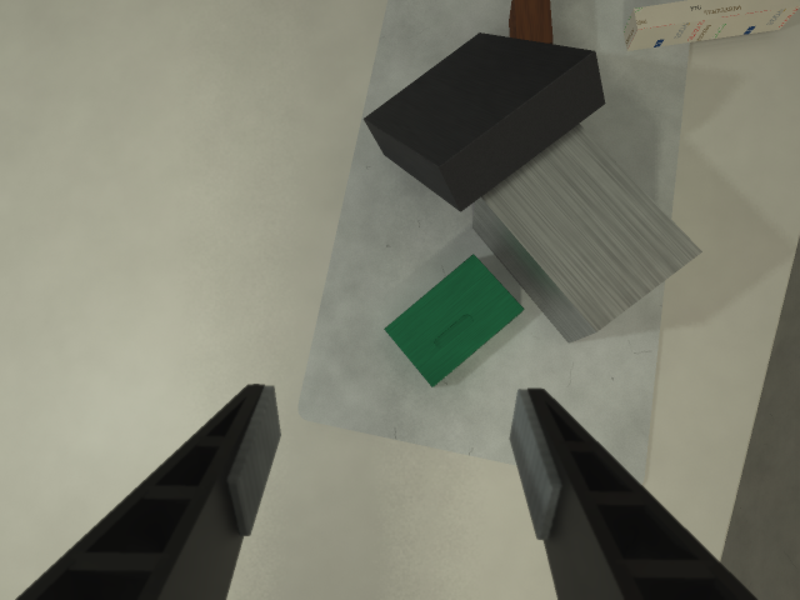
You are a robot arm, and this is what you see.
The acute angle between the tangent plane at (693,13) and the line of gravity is 90 degrees.
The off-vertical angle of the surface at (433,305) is 90 degrees.
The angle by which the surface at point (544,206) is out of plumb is 90 degrees.
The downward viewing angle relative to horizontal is 78 degrees.
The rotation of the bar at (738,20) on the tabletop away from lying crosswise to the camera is 4 degrees.
